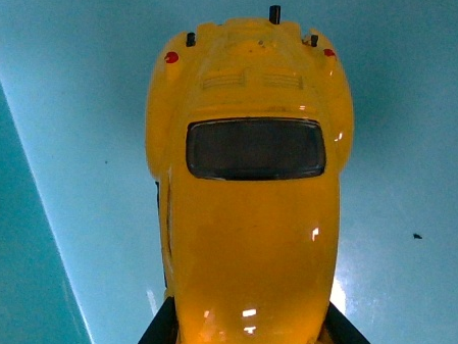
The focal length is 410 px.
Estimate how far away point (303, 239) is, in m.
0.080
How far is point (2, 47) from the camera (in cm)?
14.0
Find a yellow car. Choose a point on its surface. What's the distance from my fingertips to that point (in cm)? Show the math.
Where the fingertips would meet: pixel (238, 302), depth ≈ 10.2 cm
Yellow car: pixel (249, 105), depth ≈ 7.7 cm
Ahead = object depth - fingertip depth = 7.7 - 10.2 = -2.5 cm
Right of the fingertips ≈ 0.0 cm
Down from the fingertips ≈ -4.2 cm
Distance = sqrt(ahead^2 + right^2 + down^2) = sqrt((-2.5)^2 + 0.0^2 + (-4.2)^2) = 4.9 cm
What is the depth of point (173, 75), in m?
0.088
